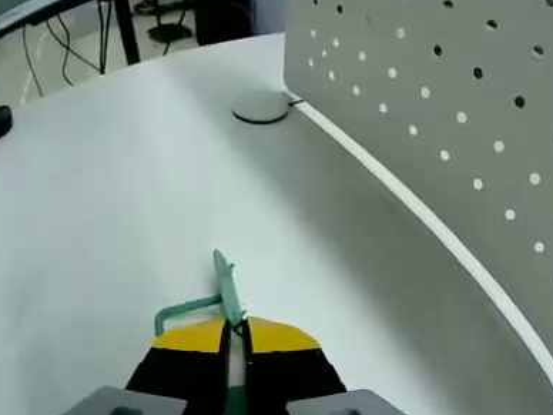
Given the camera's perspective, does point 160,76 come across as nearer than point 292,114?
No

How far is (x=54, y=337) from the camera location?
114 mm

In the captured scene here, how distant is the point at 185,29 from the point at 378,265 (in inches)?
127.43

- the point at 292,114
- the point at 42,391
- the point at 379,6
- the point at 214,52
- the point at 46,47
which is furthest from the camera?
the point at 46,47

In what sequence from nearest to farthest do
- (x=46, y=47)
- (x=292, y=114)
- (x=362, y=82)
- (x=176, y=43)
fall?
(x=362, y=82) → (x=292, y=114) → (x=176, y=43) → (x=46, y=47)

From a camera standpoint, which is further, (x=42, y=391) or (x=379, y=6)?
(x=379, y=6)

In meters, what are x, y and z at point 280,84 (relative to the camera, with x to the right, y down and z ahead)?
(0.006, -0.123, 0.287)

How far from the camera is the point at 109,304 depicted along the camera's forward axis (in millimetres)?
133

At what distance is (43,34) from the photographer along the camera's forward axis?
124.03 inches

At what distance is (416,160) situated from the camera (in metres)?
0.171

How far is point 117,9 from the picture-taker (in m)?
0.470

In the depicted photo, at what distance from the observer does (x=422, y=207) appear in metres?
0.190

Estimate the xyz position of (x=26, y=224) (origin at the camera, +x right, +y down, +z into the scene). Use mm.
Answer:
(-171, 17, 156)

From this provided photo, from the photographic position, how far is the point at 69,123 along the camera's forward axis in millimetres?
235

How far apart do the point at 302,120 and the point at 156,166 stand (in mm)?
126

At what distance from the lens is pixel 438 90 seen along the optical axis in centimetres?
13.7

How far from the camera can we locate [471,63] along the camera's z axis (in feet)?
0.367

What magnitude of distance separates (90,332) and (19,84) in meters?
3.471

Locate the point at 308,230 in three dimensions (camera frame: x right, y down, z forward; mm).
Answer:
(19, 13, 175)

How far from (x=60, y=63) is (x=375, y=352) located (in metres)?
3.579

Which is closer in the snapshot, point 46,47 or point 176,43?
point 176,43

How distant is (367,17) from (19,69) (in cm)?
412.4

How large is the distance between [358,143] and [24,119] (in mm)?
346
